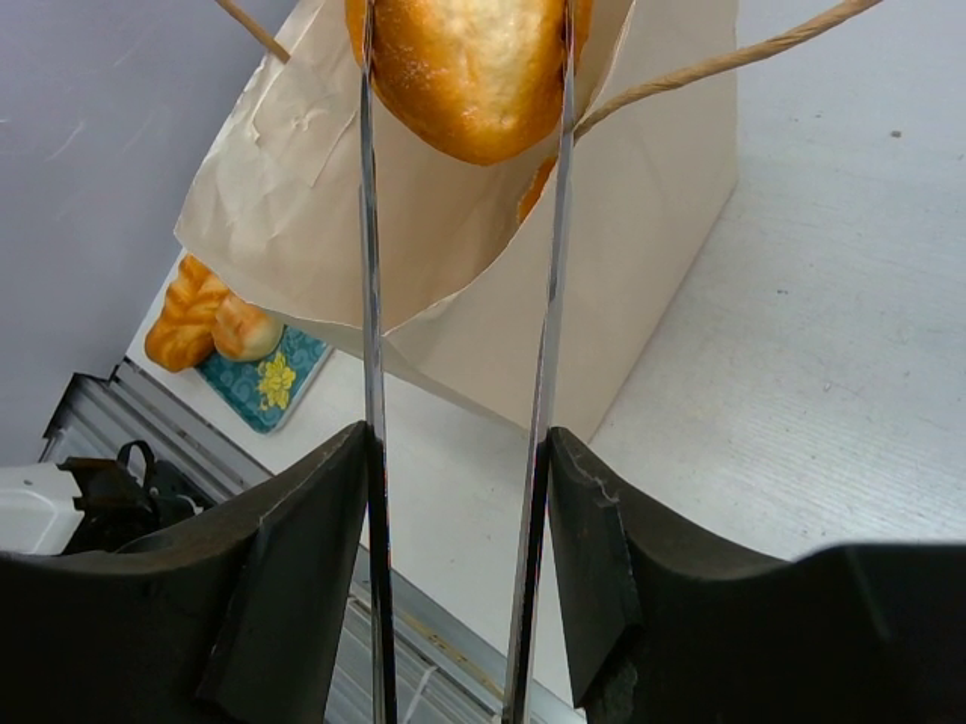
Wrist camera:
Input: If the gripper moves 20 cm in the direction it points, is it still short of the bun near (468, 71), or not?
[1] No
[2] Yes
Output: [1] No
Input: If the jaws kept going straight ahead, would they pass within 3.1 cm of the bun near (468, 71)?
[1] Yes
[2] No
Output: [2] No
